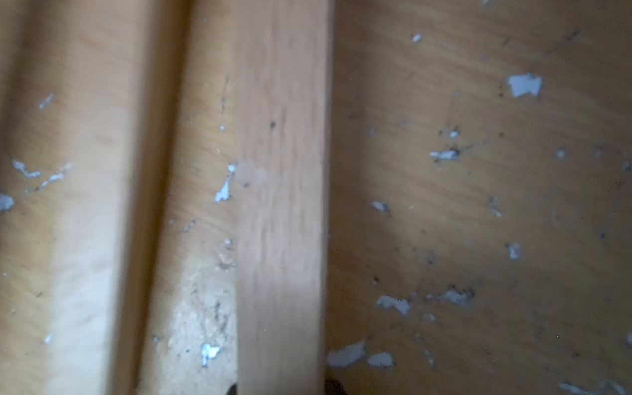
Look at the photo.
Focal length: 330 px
**Question:** So how far away from us is point (550, 281) in this picture in inches? A rough figure will do. Answer in a sentence.
**Answer:** It's 4 inches away.

**Question:** So how far away from us is point (225, 366) in this picture in inches? A rough figure will do. Answer in a sentence.
**Answer:** It's 4 inches away.

**Question:** So how far away from us is point (612, 202) in this picture in inches? A rough figure will do. Answer in a sentence.
**Answer:** It's 4 inches away.

**Question:** So how far away from us is point (224, 57) in this picture in inches? A rough figure will do. Answer in a sentence.
**Answer:** It's 4 inches away.

